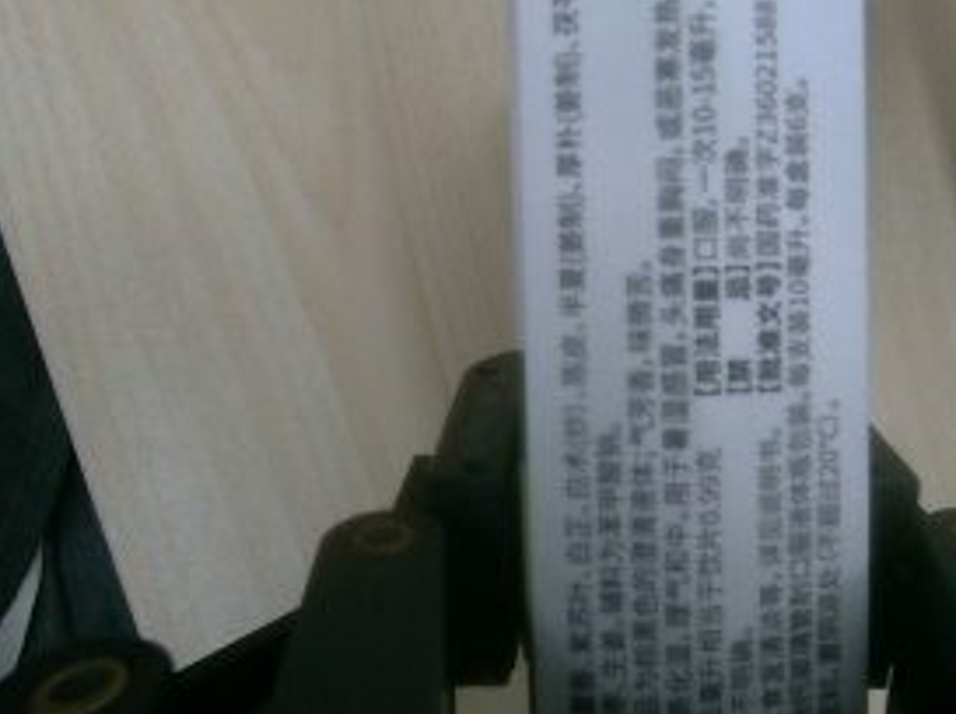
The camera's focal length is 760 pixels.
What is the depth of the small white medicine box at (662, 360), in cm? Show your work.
Real span ~ 3.0 cm
Edge pixels: (525, 362), (865, 358)
Apparent span = sqrt((865 - 525)**2 + (362 - 358)**2) = 340 px
Distance = focal length * real span / apparent span = 760 * 3.0 / 340 = 6.7 cm
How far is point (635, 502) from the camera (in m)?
0.067
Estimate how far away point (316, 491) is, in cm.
15.1
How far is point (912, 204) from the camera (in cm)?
15.2
